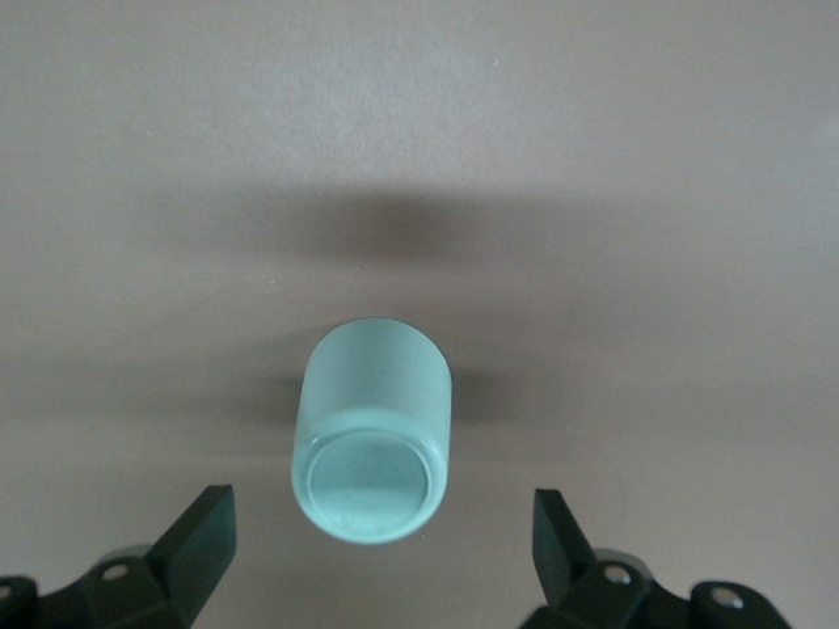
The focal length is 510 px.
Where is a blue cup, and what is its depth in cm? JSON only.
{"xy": [374, 416], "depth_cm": 17.6}
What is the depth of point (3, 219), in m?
0.22
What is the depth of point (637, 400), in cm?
26.5
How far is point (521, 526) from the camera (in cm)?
28.2
